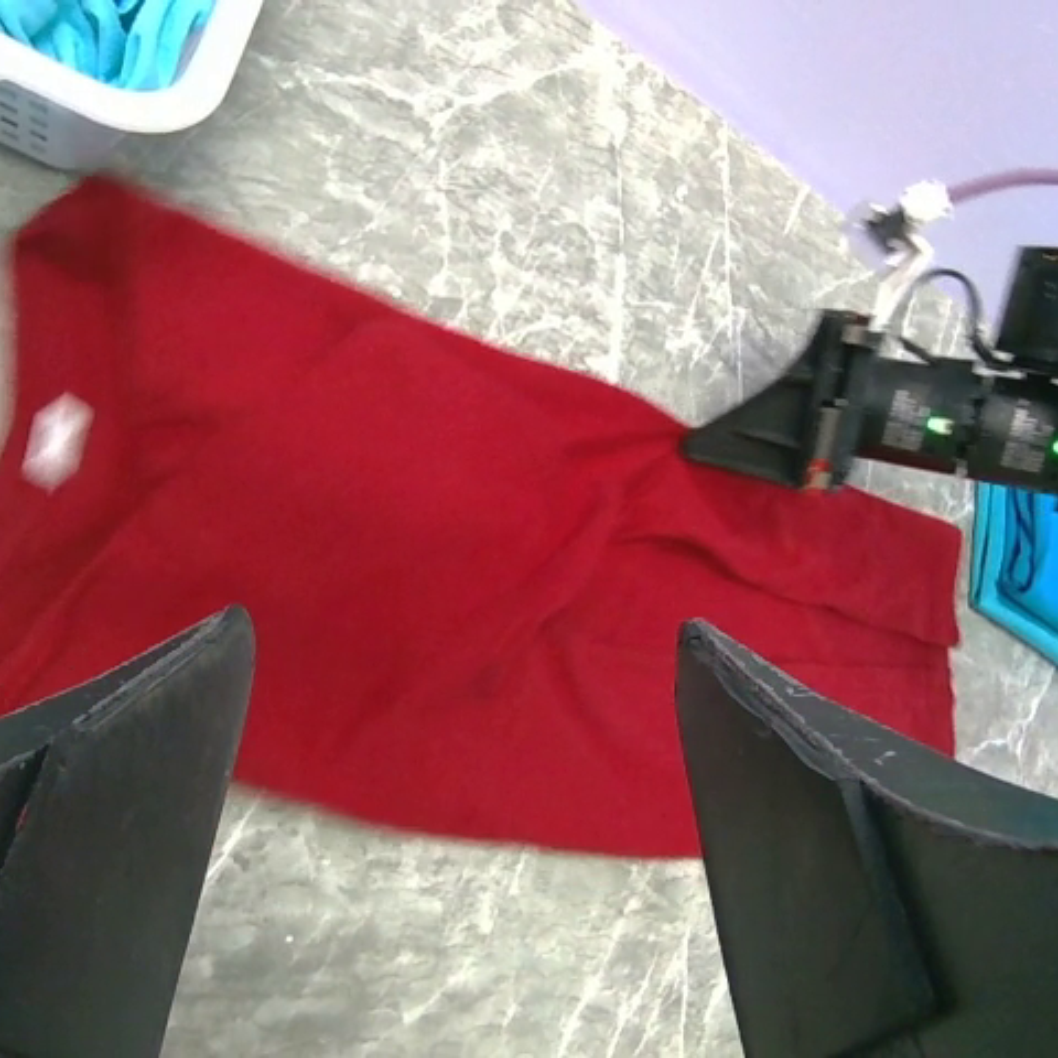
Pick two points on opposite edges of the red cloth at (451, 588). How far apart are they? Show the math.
Actual size: about 25.1 cm
Opposite edges: (375, 821), (526, 360)
Apparent size = sqrt((526 - 375)^2 + (821 - 360)^2) = 485 px
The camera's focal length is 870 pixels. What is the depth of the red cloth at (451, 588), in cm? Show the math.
Depth = focal length * actual size / apparent size = 870 * 25.1 / 485 = 45.0 cm
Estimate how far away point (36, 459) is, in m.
0.343
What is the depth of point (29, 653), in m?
0.323
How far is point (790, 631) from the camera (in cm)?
55.4
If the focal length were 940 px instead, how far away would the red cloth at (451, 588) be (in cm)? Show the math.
Depth = focal length * actual size / apparent size = 940 * 25.1 / 485 = 48.6 cm
